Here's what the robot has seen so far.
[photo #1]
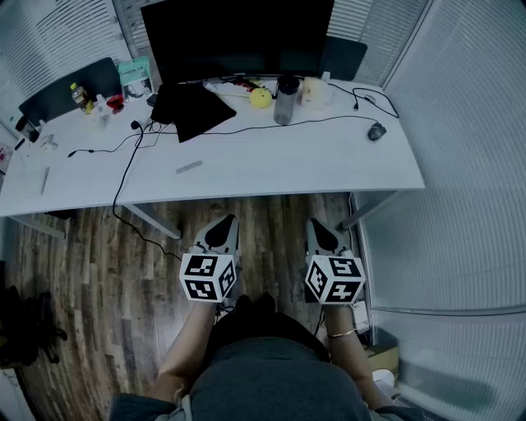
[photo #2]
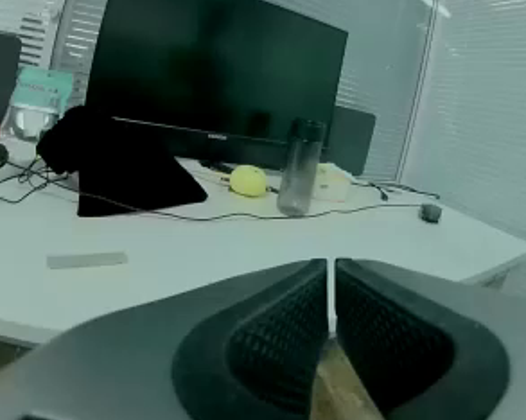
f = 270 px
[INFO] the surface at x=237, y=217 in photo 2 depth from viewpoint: 52.3 cm
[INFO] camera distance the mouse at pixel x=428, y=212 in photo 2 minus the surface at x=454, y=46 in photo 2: -10.0 cm
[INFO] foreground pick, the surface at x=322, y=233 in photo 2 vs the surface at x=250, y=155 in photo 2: the surface at x=322, y=233 in photo 2
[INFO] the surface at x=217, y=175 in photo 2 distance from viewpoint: 71.7 cm
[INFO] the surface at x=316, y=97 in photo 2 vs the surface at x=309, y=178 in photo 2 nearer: the surface at x=309, y=178 in photo 2
